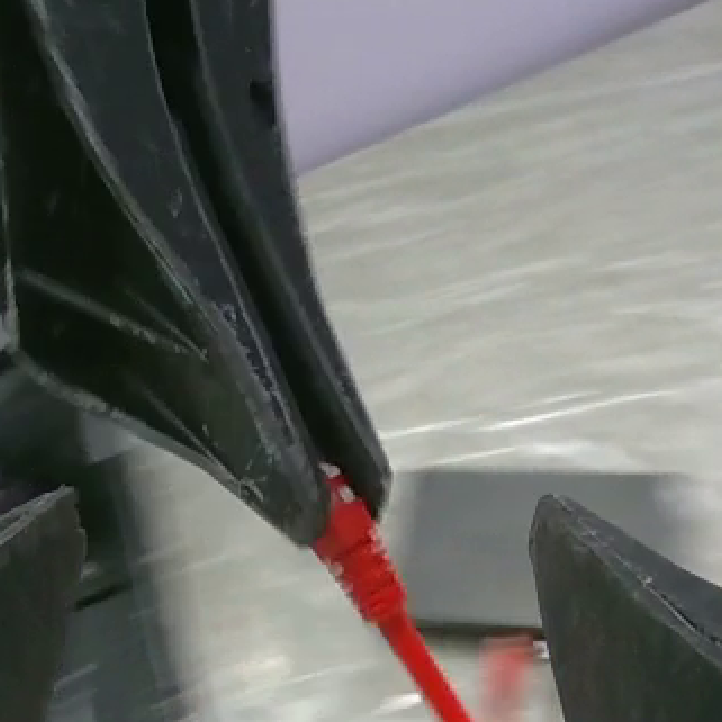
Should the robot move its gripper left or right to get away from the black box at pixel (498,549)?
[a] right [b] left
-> [b] left
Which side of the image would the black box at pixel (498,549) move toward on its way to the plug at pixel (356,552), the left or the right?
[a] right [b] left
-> [b] left
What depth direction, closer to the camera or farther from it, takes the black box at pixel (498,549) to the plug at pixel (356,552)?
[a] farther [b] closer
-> [b] closer
